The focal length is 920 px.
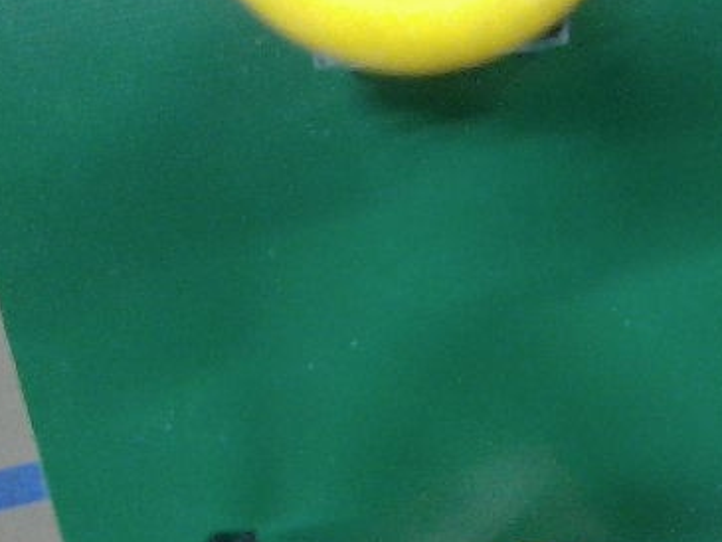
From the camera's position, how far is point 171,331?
151mm

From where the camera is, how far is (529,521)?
0.494 feet

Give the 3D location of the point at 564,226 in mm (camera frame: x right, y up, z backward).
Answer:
(32, 7, -141)

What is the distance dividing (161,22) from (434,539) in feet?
0.304

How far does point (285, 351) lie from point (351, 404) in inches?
0.53

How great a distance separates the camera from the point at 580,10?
0.135 m

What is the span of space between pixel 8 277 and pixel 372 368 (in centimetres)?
5.9

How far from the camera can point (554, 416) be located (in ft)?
0.482

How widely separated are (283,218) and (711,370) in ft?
0.236

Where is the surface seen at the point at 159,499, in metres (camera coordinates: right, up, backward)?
(-0.032, -0.037, -0.156)

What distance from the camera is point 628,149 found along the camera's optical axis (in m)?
0.138

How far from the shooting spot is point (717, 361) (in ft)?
0.467

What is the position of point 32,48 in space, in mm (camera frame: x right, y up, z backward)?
(-50, 34, -145)

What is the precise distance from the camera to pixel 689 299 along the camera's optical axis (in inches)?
5.55

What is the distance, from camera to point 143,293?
0.493 feet

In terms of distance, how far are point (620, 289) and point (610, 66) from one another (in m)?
0.035

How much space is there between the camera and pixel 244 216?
147 millimetres

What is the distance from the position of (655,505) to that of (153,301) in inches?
3.42
